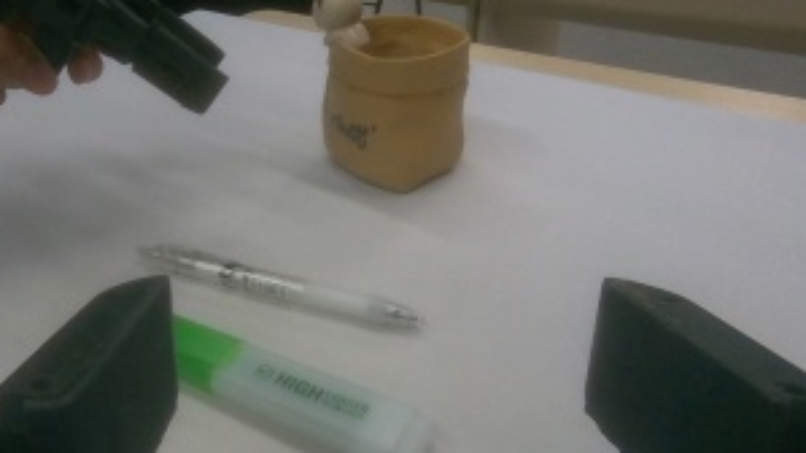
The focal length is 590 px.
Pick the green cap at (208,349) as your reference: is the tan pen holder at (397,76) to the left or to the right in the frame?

right

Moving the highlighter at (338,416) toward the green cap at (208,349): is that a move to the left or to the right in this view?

left

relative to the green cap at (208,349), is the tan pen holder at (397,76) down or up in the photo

up

